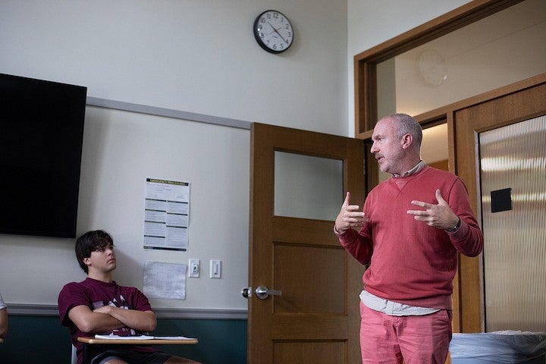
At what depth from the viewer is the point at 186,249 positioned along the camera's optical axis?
161 inches

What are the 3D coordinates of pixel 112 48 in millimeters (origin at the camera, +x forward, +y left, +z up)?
(4023, 950, 788)

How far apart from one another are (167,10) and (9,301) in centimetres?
197

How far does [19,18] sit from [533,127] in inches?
112

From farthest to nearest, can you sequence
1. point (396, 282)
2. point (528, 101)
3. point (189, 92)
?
point (189, 92) → point (528, 101) → point (396, 282)

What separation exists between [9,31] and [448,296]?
2.77m

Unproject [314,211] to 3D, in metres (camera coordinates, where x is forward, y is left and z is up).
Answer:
(4.49, -0.27, -0.20)

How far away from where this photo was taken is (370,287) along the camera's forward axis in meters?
2.36

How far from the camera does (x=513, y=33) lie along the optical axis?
3770mm

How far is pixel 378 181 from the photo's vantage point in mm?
4805

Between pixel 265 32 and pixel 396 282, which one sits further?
pixel 265 32

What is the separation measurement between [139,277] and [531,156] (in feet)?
7.37

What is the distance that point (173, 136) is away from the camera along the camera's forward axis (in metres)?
4.15

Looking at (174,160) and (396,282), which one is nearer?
(396,282)

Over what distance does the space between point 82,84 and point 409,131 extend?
2189mm

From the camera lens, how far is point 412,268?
2.25 meters

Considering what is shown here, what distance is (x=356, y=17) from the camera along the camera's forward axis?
4.96 m

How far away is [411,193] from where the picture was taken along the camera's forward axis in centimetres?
234

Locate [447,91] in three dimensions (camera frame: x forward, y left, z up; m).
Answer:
(4.13, -1.06, 0.55)

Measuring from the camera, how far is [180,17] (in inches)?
169

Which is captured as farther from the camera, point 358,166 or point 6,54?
point 358,166

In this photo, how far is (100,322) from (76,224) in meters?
0.69

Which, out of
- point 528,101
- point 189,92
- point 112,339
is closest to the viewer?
point 112,339
